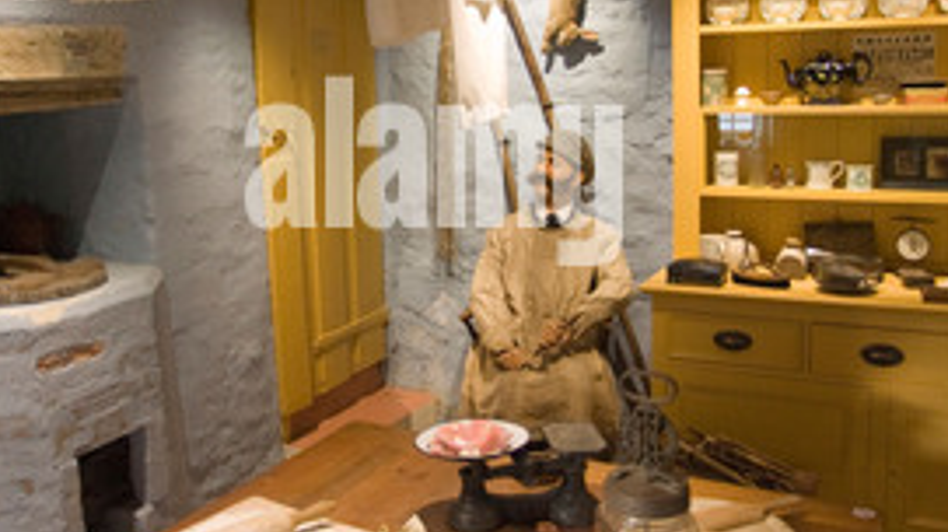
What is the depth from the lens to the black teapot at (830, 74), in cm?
402.3
